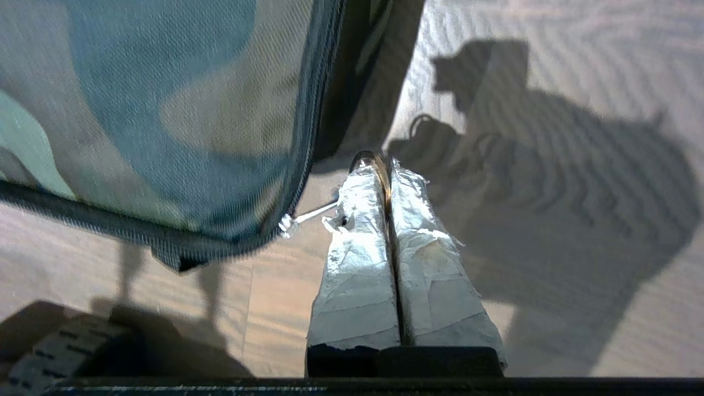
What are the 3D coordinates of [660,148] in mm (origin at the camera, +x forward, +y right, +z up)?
(270, 238, 41)

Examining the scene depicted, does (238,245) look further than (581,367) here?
No

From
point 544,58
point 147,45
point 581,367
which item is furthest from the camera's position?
point 581,367

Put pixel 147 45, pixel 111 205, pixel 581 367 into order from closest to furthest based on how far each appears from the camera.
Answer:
pixel 147 45 < pixel 111 205 < pixel 581 367

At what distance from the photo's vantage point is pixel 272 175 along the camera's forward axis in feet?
0.47

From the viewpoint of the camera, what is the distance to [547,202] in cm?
29.8

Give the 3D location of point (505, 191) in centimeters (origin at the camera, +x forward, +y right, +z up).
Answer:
(30.0, 13.0, 0.9)

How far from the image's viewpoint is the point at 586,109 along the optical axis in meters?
0.27

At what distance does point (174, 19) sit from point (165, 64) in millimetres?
16

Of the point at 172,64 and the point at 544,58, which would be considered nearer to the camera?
the point at 172,64

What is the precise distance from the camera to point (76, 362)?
1.094 feet

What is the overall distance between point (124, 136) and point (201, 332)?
329mm

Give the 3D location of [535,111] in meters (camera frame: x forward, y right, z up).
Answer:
(0.274, 0.143, 0.070)

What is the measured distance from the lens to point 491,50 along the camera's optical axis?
26.4cm

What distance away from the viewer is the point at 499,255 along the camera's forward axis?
32.2 cm

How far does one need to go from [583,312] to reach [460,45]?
26.6 cm

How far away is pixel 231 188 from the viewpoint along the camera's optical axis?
148mm

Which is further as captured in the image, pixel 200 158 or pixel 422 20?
pixel 422 20

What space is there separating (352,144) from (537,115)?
0.487 ft

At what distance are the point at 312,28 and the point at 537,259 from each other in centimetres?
28.9

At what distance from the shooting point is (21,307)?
1.430ft

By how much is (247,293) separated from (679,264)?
40.1 centimetres

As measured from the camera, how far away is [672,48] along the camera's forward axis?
0.25m
